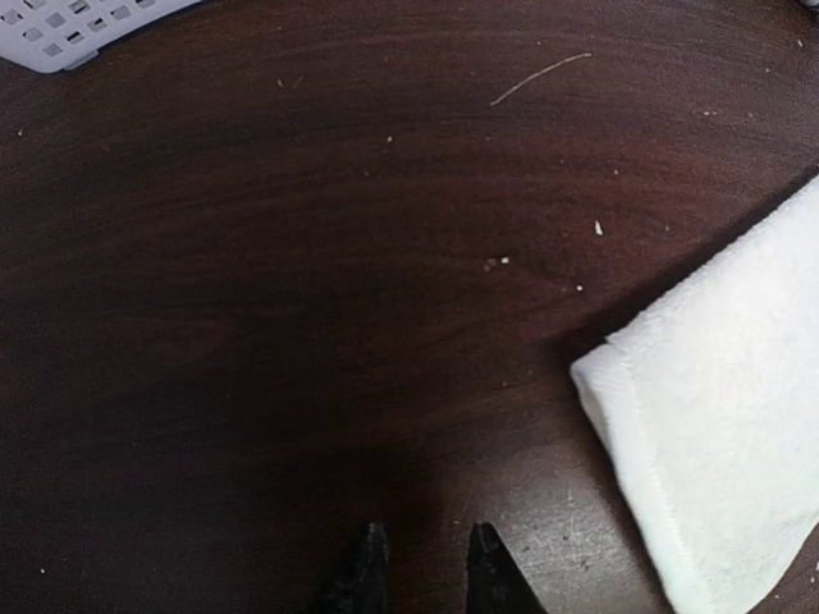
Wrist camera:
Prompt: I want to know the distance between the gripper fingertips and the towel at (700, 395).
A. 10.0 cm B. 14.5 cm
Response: A

